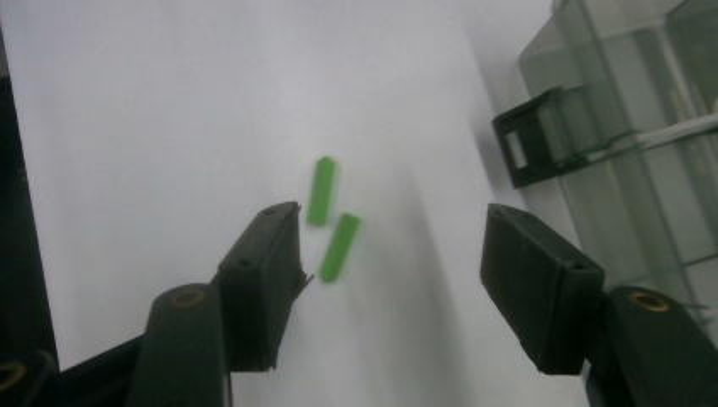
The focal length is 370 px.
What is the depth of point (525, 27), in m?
0.146
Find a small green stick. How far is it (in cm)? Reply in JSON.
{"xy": [347, 226], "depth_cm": 13.4}
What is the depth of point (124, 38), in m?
0.142
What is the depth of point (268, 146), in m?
0.138
